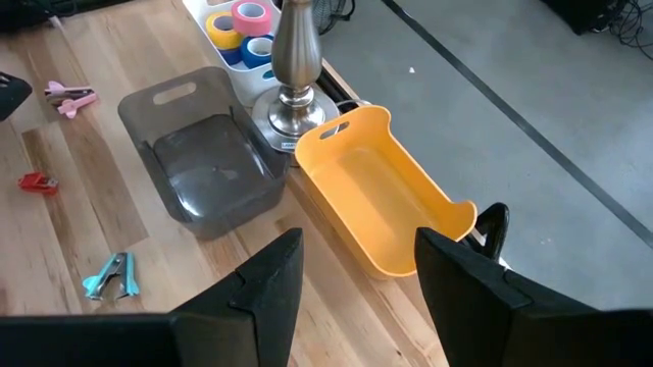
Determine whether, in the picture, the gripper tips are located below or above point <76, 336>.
above
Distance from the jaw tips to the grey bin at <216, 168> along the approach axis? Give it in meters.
roughly 0.336 meters
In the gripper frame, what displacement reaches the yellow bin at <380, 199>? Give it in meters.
right 0.053 meters, down 0.124 meters, forward 0.322 meters
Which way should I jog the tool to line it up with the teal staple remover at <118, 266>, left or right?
left
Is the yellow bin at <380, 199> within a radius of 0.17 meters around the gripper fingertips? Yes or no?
no
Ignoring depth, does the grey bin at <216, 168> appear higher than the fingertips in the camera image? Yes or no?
yes
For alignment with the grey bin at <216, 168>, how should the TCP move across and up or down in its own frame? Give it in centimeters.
left 17.2 centimeters, down 8.4 centimeters
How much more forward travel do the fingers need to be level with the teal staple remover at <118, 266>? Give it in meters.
roughly 0.215 meters
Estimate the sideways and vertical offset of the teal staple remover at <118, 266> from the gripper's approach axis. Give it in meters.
left 0.252 meters, down 0.161 meters
